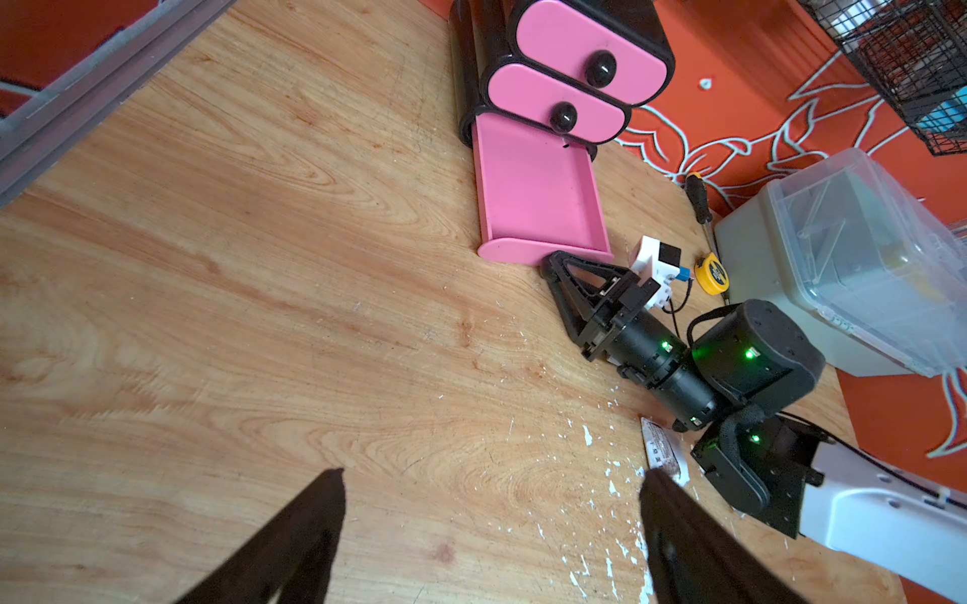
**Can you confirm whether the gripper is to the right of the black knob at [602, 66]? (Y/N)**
N

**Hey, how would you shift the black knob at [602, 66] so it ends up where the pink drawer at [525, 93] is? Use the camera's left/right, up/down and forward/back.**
72 mm left / 6 mm down / 34 mm forward

